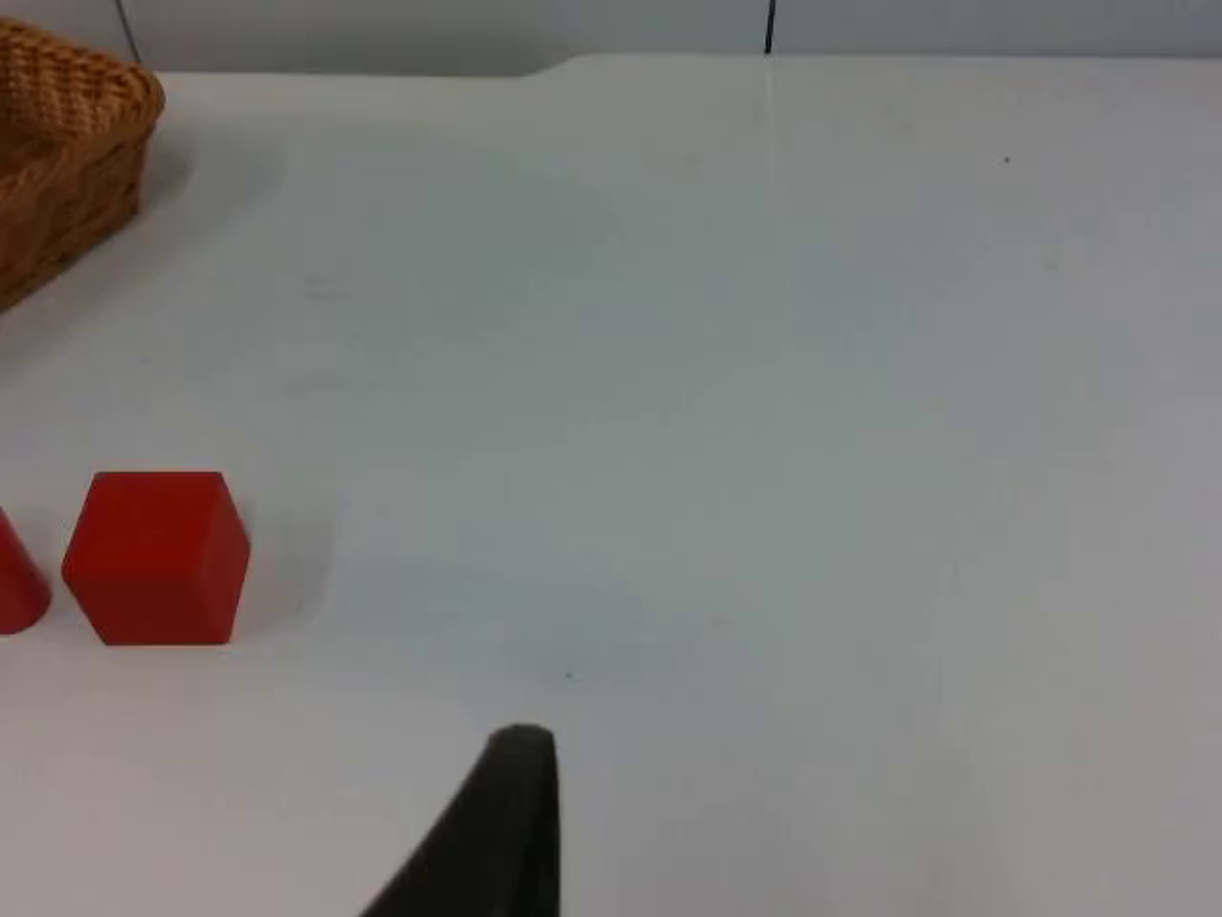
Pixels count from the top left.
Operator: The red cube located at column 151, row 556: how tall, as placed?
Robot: ~5.0 cm
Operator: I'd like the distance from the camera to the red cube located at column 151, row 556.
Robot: ~41.8 cm
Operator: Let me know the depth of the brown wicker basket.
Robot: ~62.7 cm
